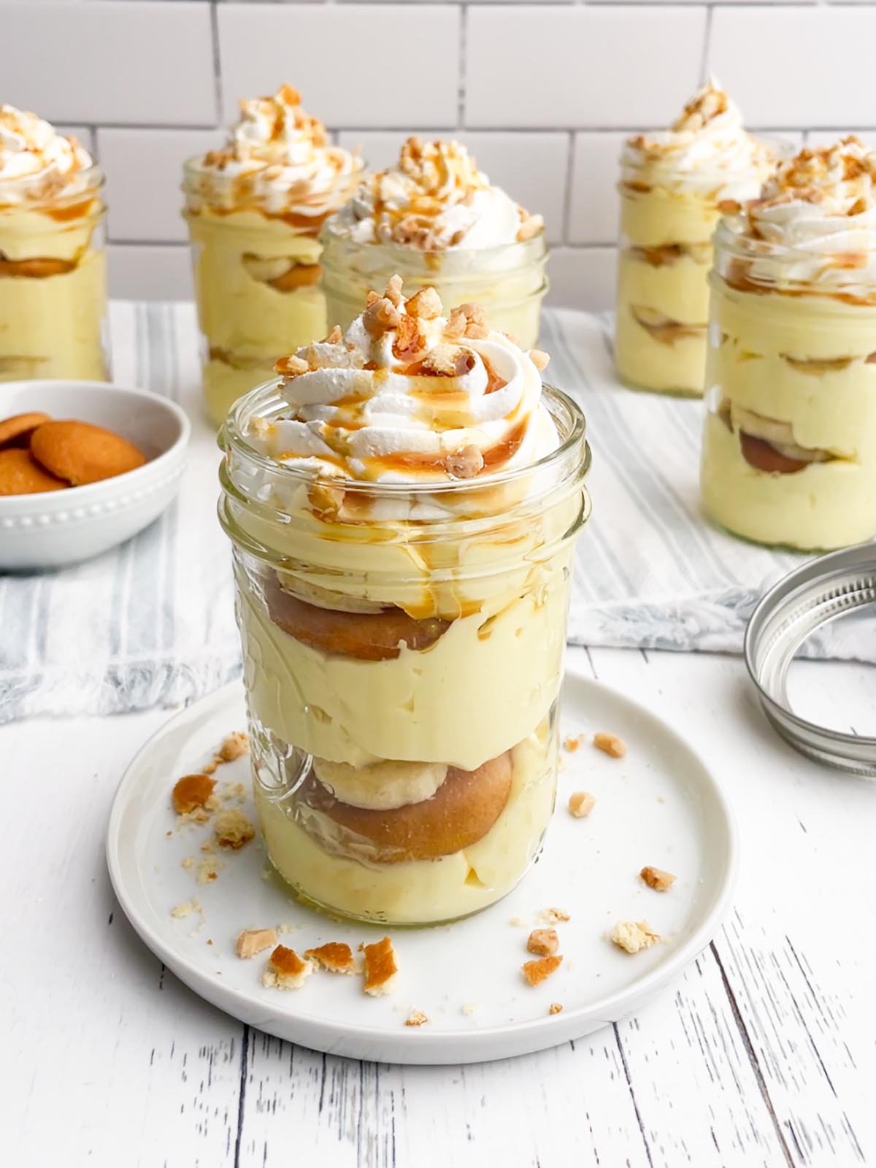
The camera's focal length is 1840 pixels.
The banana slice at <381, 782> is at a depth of 42 cm.
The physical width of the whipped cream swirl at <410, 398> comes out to 7 cm.
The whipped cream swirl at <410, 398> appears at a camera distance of 41 cm.
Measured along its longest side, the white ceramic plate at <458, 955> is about 15 cm.
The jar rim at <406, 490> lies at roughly 40 cm from the camera.
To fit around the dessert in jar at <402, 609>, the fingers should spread 7 cm.
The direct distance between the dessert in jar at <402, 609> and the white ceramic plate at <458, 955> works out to 9 cm.
